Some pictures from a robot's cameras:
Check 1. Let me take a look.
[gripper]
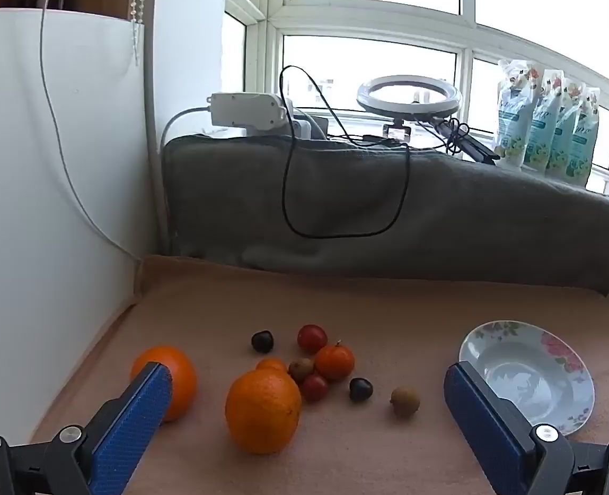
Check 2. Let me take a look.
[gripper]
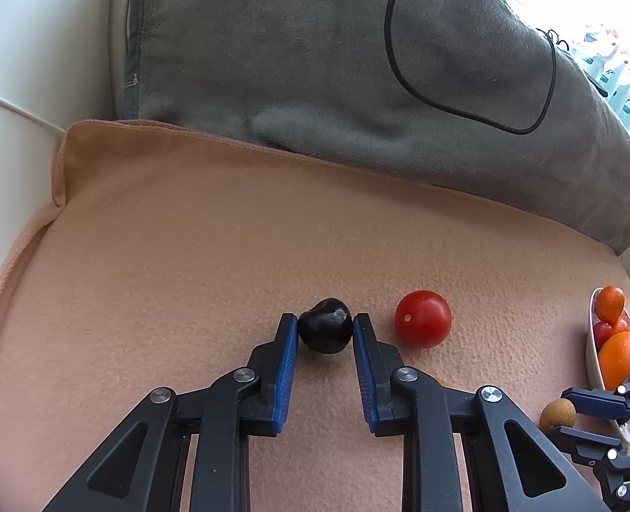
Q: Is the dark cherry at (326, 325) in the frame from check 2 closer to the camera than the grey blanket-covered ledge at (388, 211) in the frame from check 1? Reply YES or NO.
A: YES.
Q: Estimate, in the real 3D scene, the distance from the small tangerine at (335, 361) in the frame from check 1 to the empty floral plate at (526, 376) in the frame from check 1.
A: About 23.6 centimeters.
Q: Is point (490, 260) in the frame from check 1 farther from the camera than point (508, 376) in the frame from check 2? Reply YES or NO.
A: YES.
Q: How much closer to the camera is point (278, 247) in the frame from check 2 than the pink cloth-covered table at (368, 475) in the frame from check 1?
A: 5.2 centimeters.
